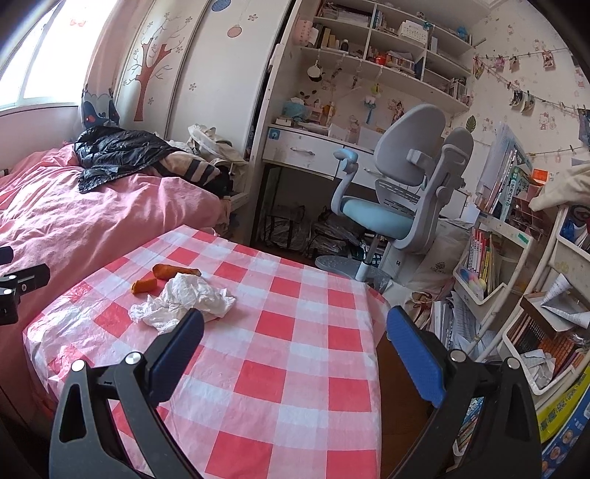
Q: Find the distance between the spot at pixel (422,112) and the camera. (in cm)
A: About 53.3 cm.
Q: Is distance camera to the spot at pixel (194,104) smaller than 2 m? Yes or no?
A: Yes.
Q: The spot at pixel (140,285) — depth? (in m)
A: About 0.305 m.
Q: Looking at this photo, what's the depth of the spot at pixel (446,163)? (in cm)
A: About 53.6 cm.
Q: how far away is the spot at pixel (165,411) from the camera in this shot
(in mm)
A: About 162 mm.
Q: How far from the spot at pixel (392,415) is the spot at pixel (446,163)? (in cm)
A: About 87.4 cm.
